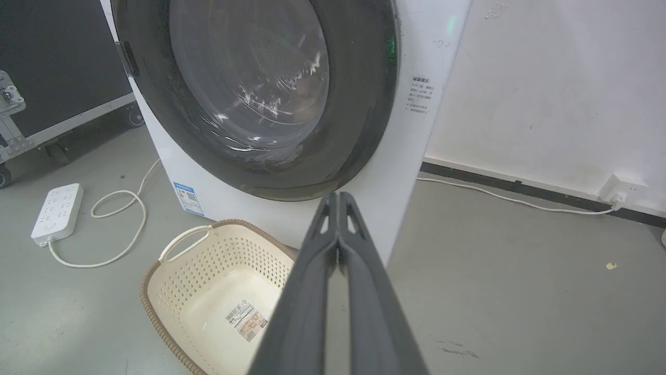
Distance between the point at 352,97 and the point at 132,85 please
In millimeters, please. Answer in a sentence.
The distance from the point at 352,97 to the point at 132,85 is 493 millimeters.
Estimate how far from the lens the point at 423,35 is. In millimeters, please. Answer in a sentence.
Measured from the camera, the point at 423,35 is 300 millimeters away.
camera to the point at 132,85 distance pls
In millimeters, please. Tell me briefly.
The point at 132,85 sits 520 millimeters from the camera.
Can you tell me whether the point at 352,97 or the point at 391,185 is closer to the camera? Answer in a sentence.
From the camera's viewpoint, the closer of the point at 352,97 and the point at 391,185 is the point at 352,97.
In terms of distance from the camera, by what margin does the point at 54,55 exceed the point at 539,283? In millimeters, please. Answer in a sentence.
The point at 54,55 is farther from the camera than the point at 539,283 by 152 millimeters.
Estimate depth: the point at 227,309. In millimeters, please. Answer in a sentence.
The range from the camera to the point at 227,309 is 569 millimeters.
